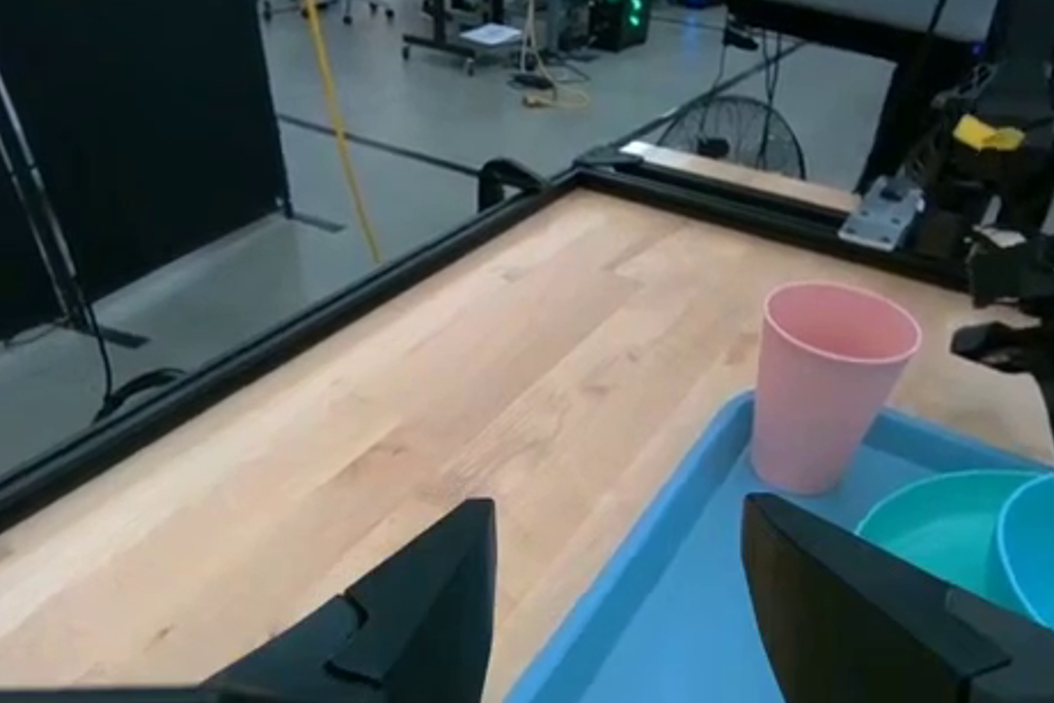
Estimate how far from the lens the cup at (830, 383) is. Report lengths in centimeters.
~40.0 centimeters.
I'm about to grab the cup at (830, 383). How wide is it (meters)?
~0.072 meters.
